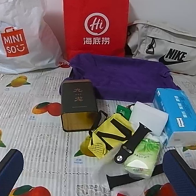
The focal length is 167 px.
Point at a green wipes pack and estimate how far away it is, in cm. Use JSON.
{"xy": [142, 156], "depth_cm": 29.1}
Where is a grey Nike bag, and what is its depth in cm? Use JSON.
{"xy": [168, 47], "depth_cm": 55.7}
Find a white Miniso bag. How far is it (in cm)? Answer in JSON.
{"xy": [17, 28], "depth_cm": 42.9}
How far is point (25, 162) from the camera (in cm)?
30.6
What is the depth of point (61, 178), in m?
0.288
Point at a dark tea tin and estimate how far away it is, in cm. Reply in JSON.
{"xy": [78, 108], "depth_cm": 34.7}
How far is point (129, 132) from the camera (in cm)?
34.3
